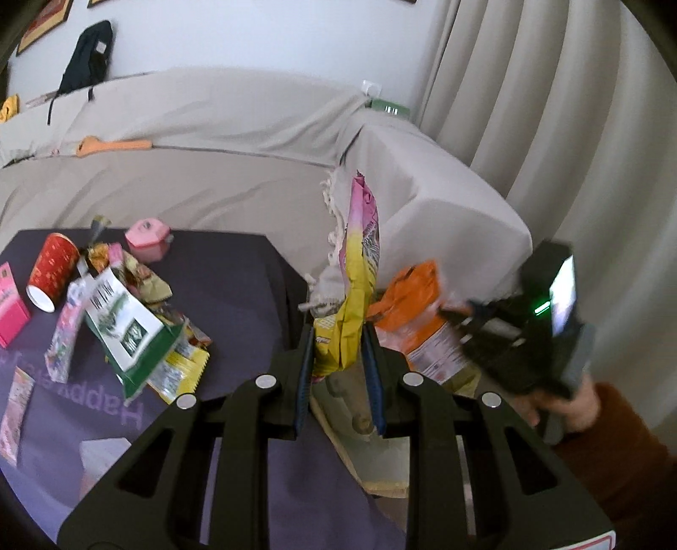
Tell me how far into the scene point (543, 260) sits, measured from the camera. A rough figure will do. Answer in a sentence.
In camera coordinates, point (543, 260) has a depth of 14 cm.
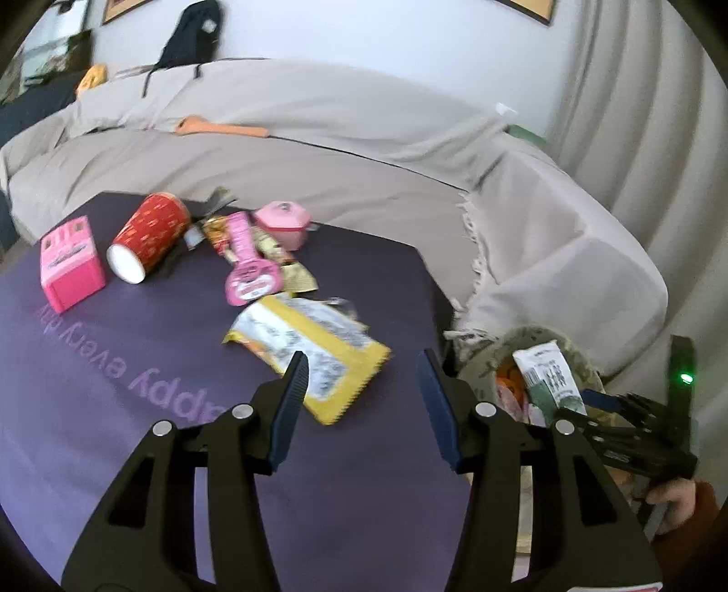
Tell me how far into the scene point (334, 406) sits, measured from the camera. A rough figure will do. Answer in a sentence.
In camera coordinates, point (334, 406) has a depth of 17 cm.
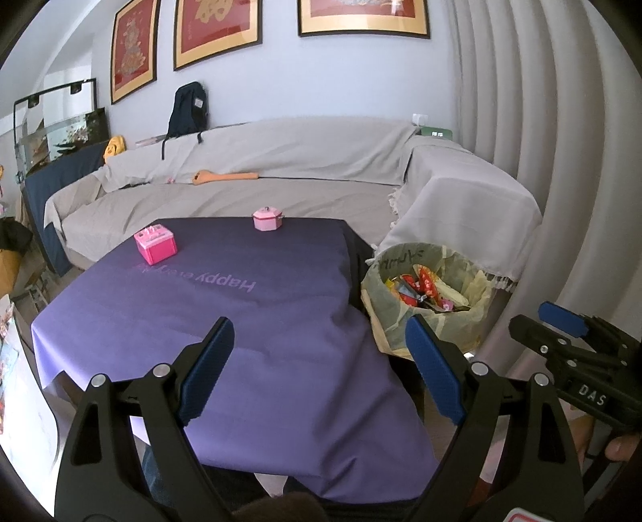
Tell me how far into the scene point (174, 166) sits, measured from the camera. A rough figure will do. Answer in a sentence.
In camera coordinates, point (174, 166) has a depth of 126 cm.
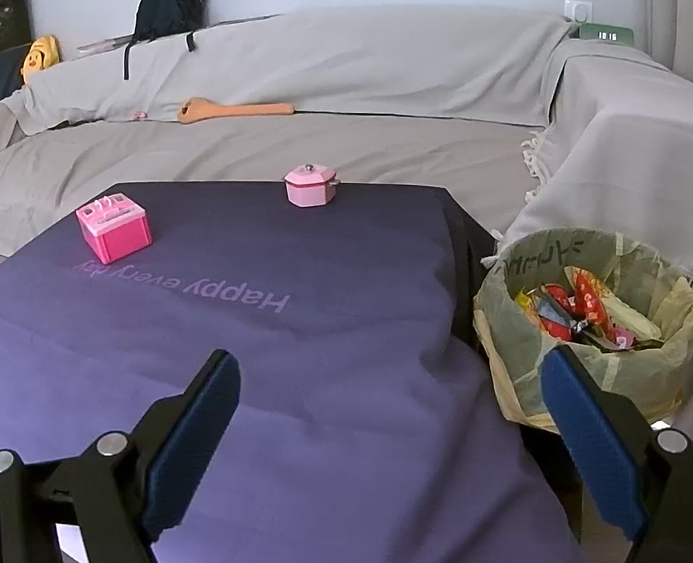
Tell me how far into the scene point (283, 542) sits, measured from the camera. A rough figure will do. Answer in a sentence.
In camera coordinates, point (283, 542) has a depth of 20 cm.
